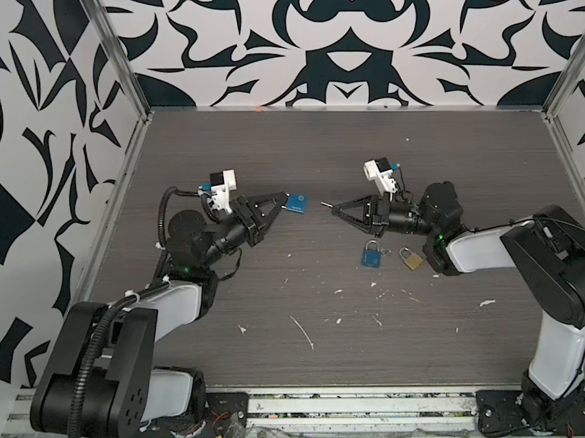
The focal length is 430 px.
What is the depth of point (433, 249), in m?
0.760
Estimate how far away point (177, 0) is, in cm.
102.4
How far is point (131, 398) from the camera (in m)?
0.439
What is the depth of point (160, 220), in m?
0.638
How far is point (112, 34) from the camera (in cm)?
106.7
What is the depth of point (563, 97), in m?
1.225
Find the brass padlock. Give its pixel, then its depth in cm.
(413, 261), 94.7 cm
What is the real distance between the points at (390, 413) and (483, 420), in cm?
16.0
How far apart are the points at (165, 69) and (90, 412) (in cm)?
92.7
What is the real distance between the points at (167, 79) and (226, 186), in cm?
56.9
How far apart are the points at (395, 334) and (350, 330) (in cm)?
9.0
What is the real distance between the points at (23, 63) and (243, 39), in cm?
48.6
